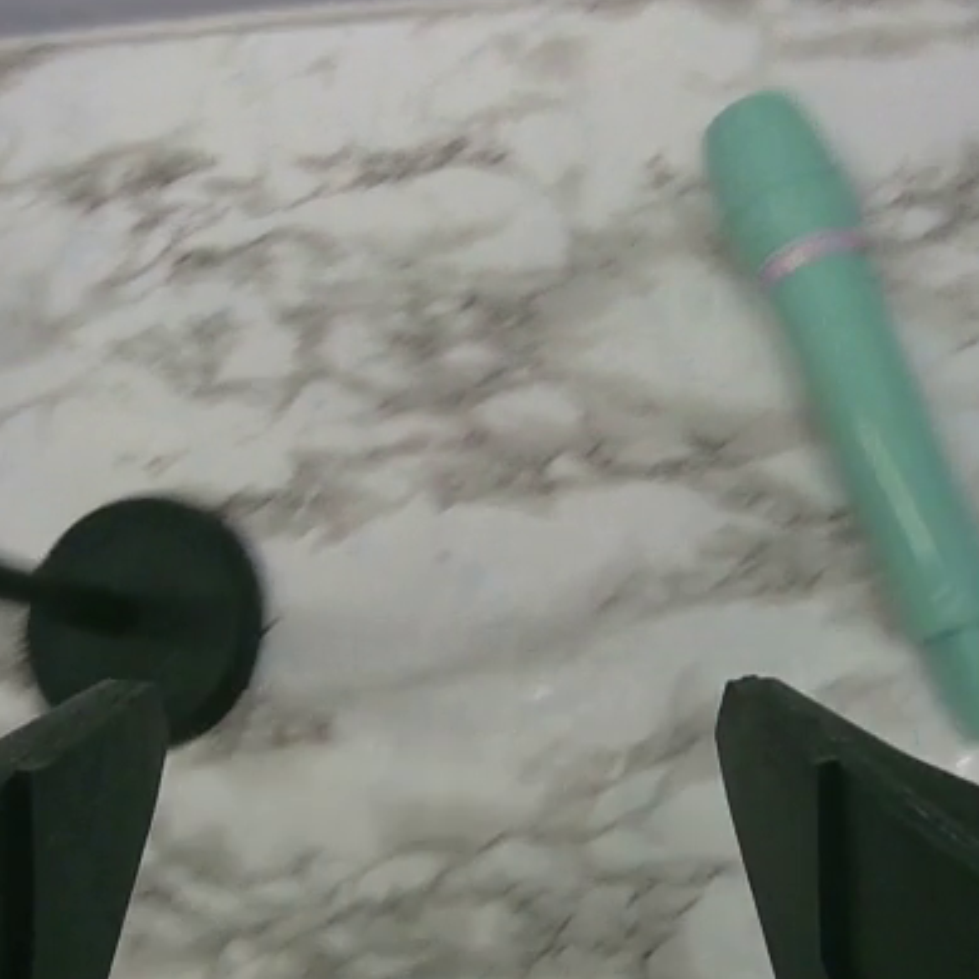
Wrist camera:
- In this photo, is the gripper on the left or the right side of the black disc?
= right
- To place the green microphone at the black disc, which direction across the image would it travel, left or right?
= left
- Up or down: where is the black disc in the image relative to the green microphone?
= down
